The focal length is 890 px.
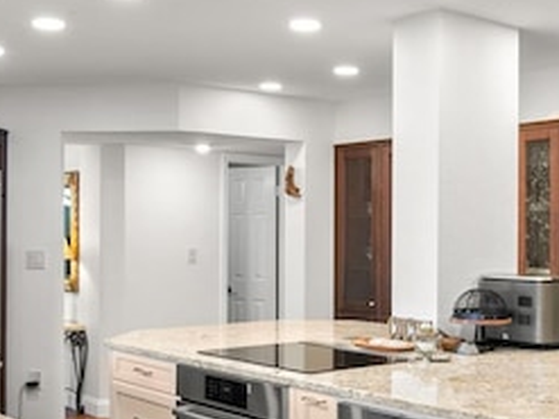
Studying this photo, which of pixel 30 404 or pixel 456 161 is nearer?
pixel 456 161

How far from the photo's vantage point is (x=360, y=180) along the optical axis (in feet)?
20.5

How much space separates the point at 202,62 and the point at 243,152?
2.25 metres

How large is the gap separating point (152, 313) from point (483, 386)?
4735mm

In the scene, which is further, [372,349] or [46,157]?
[46,157]

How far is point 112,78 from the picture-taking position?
5.69m

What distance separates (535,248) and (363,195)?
5.08ft

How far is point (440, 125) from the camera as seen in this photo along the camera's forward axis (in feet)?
12.4

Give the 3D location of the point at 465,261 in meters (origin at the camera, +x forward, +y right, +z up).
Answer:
(3.84, 0.82, -0.23)

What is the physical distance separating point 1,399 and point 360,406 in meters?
3.79

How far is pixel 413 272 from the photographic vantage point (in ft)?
12.6

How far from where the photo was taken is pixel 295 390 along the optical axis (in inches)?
121

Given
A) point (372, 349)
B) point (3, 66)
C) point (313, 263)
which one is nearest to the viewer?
point (372, 349)

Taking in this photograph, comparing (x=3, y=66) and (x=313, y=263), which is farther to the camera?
(x=313, y=263)

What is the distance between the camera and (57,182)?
6.07 meters

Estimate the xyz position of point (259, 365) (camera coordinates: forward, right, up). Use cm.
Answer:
(333, -7, -58)

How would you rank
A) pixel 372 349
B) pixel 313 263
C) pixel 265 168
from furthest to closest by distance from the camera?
pixel 265 168
pixel 313 263
pixel 372 349

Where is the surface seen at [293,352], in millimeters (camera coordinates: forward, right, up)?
(3688, 61, -593)

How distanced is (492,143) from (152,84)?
2636 millimetres

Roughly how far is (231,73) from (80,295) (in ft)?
9.14

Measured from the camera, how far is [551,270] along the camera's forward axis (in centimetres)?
492

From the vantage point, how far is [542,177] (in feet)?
16.4

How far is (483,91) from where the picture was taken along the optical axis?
12.8ft
